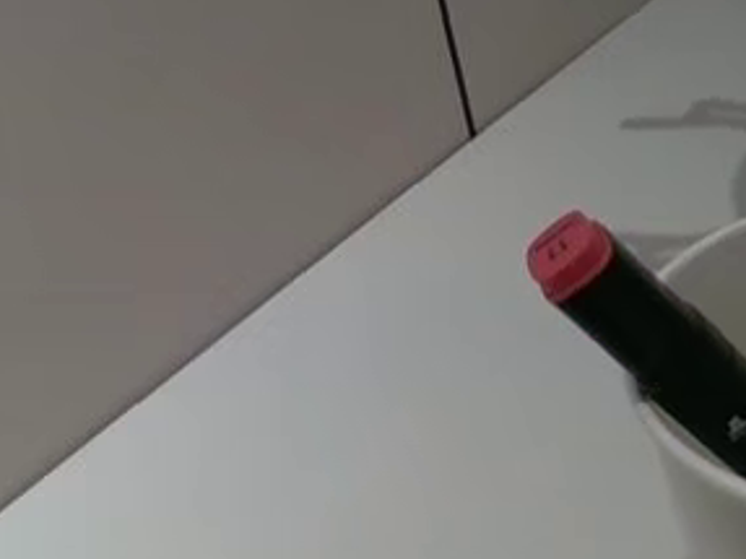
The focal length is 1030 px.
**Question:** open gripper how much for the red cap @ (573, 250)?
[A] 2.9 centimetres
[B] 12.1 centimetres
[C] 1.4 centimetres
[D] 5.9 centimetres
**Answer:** C

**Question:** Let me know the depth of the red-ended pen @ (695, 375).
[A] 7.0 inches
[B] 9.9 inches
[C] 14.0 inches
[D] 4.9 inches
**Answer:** A

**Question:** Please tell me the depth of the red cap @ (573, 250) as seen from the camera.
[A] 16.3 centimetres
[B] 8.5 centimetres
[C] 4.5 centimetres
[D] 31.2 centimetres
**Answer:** A

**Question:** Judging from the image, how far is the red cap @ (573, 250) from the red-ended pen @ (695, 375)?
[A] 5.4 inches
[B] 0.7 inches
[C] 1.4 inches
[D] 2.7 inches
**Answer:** C

